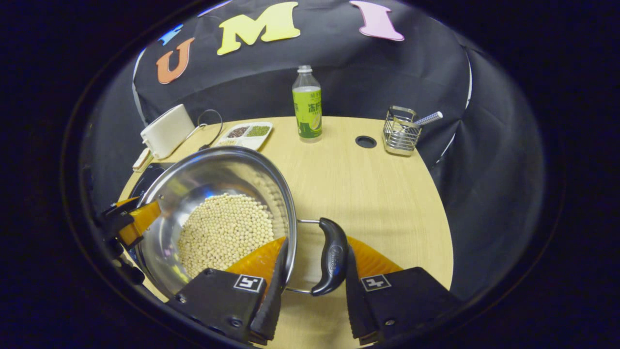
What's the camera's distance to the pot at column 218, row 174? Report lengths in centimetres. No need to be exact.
Approximately 22 cm
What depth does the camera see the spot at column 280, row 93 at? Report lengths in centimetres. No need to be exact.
Approximately 51 cm
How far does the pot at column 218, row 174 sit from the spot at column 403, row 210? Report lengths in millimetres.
Approximately 325 mm
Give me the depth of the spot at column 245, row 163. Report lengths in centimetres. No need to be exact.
Approximately 19 cm
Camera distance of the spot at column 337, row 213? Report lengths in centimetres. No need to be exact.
Approximately 25 cm
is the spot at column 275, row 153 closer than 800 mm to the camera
Yes
